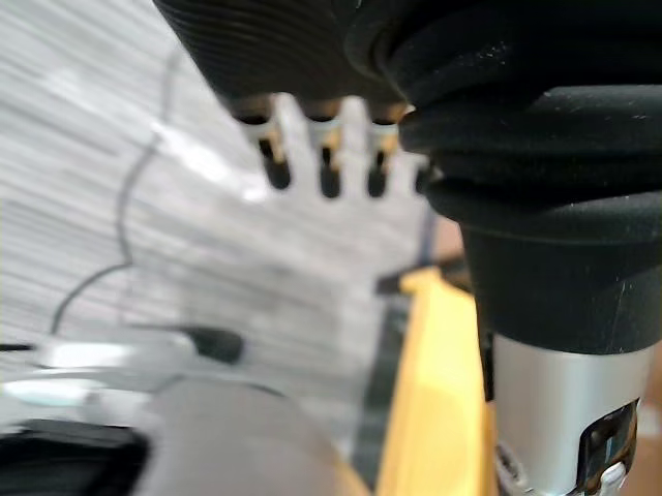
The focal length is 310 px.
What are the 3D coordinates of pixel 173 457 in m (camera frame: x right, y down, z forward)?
(-0.059, 0.071, 0.110)

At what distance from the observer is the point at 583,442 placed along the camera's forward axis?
0.205 ft

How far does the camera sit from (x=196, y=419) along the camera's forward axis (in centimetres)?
13.4

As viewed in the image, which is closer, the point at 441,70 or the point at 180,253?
the point at 441,70

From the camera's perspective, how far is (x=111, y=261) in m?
0.485

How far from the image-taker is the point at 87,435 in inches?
6.03

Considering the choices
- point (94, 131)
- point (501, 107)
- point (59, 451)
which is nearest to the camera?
point (501, 107)

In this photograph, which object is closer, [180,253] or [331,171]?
[331,171]

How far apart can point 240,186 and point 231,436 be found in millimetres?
557

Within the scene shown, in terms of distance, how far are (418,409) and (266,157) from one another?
1.491ft

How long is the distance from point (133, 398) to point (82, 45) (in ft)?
2.175

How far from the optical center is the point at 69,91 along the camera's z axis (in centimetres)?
50.6

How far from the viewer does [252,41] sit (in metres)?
0.079

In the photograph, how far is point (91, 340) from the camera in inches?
8.66

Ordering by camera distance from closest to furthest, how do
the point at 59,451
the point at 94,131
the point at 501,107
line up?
the point at 501,107, the point at 59,451, the point at 94,131

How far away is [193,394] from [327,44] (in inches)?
6.13

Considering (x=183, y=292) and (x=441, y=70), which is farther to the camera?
(x=183, y=292)

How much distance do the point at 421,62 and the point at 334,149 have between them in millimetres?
98

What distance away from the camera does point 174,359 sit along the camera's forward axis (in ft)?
0.702

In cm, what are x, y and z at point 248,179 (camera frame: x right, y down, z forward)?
(-18.5, -16.0, 63.0)

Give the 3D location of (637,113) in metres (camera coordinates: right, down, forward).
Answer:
(0.040, -0.019, 0.041)

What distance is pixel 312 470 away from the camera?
0.418 ft

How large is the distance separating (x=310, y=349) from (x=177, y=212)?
35.6 centimetres
